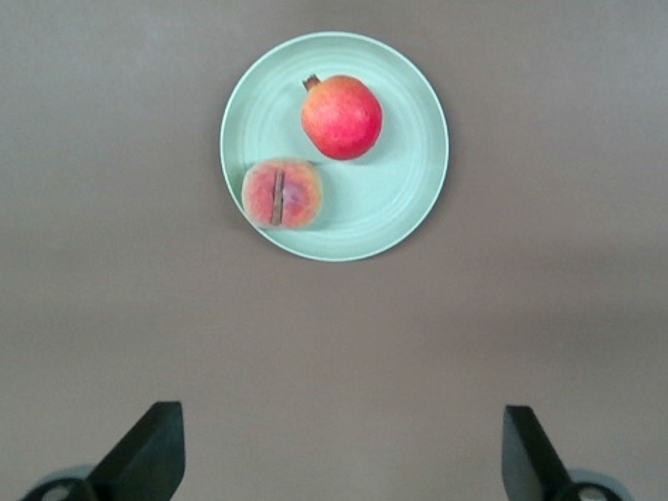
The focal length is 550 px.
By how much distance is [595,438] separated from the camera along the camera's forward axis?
611mm

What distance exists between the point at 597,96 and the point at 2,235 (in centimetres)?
63.9

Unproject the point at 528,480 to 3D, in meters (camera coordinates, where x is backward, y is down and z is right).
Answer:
(-0.120, 0.051, 0.043)

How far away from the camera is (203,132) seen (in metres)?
0.568

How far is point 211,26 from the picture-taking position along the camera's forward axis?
543mm

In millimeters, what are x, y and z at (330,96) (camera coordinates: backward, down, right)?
(-495, -140, -3)

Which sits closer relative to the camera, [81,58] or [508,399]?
[81,58]

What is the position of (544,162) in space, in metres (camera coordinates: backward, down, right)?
(-0.548, -0.092, 0.219)

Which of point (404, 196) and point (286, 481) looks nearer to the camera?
point (404, 196)

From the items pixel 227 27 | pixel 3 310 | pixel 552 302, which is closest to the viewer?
pixel 227 27

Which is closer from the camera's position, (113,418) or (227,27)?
(227,27)

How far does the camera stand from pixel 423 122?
538 mm

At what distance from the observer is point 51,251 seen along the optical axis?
608 millimetres

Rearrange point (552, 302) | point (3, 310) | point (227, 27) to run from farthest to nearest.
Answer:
point (3, 310) > point (552, 302) > point (227, 27)

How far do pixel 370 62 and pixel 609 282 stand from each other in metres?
0.345

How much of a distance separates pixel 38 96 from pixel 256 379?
37.1cm

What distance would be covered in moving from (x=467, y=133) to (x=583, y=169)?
128mm

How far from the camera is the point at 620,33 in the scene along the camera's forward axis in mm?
514

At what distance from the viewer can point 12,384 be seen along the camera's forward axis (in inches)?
25.45

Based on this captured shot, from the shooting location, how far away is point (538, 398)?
605 mm

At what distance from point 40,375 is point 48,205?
0.192 meters

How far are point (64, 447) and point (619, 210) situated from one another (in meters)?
0.669

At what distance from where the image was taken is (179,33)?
54.7 cm
